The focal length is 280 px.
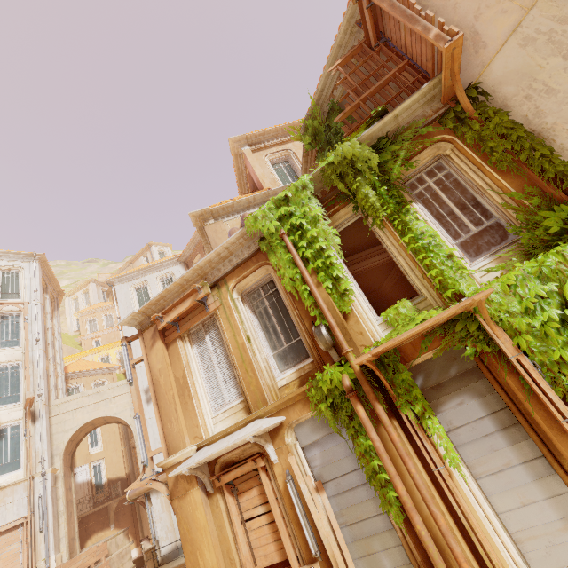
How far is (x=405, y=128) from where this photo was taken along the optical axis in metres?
6.91

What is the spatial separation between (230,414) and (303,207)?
5862 mm

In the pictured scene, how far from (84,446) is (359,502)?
30.2m

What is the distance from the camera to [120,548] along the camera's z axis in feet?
60.2

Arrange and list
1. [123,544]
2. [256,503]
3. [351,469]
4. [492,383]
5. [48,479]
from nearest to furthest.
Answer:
1. [492,383]
2. [351,469]
3. [256,503]
4. [48,479]
5. [123,544]

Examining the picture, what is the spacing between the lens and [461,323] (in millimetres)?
5438

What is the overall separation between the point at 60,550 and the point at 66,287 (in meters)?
64.2

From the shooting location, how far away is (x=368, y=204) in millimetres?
6797

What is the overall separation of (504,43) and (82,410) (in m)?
26.4

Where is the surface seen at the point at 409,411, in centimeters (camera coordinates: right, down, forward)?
(239, 242, 540)

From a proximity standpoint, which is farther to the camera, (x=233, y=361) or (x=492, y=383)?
(x=233, y=361)

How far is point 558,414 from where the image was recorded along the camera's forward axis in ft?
14.8

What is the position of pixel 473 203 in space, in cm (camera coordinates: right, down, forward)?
(787, -333, 1179)

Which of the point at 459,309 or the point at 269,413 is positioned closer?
the point at 459,309

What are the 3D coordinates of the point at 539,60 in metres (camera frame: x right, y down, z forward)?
(4.76, -4.16, 5.30)

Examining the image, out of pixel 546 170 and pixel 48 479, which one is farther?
pixel 48 479

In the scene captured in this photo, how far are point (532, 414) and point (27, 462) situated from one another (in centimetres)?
2333

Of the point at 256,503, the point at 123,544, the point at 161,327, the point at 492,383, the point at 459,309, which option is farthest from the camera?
the point at 123,544

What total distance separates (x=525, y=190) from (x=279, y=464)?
779 centimetres

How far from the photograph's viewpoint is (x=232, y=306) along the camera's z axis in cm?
823

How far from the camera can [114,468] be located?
87.4 feet

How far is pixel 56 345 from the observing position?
24.3 meters

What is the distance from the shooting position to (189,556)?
6715 mm
